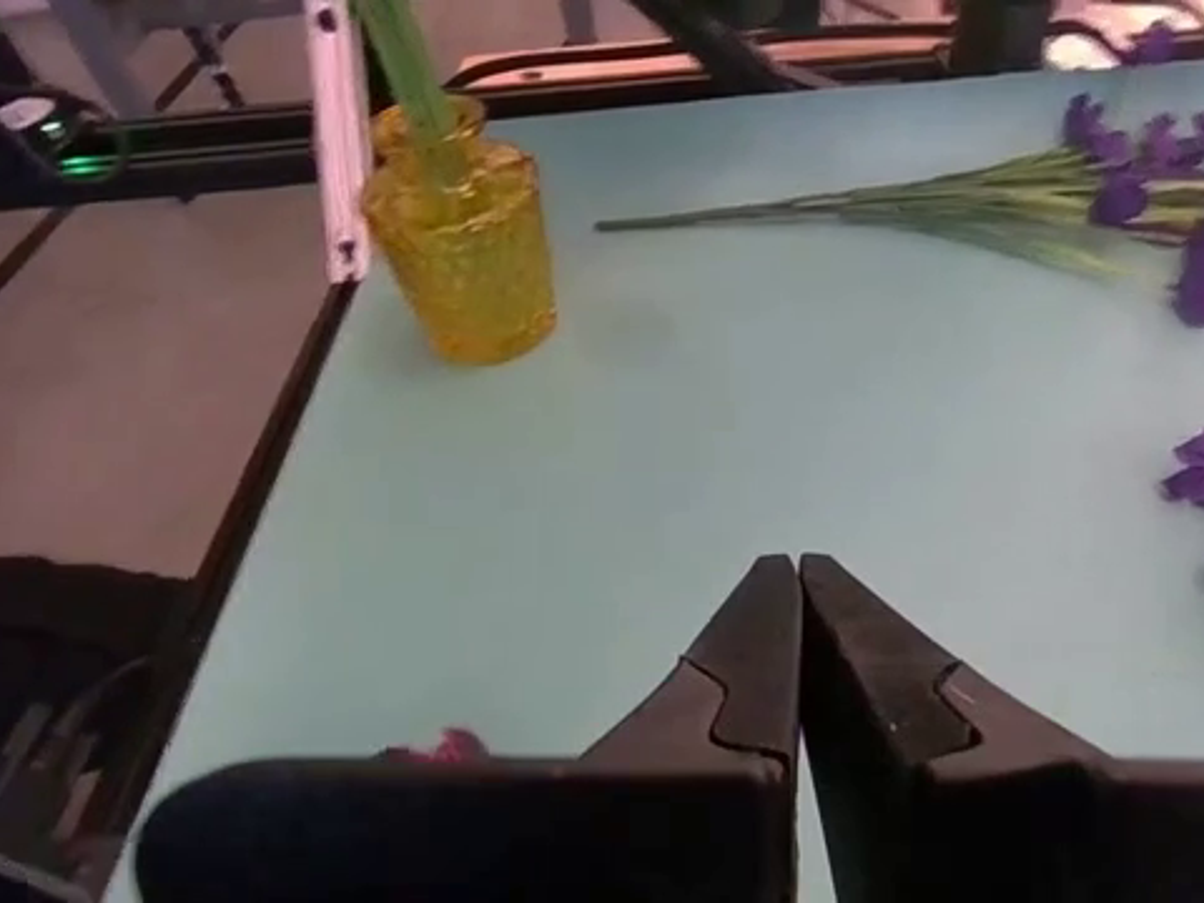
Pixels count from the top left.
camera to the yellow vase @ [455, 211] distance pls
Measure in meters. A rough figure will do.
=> Somewhere near 0.32 m.
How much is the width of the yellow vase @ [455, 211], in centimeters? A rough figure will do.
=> I'd estimate 7 cm.
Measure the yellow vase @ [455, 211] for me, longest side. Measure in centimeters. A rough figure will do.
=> Roughly 9 cm.
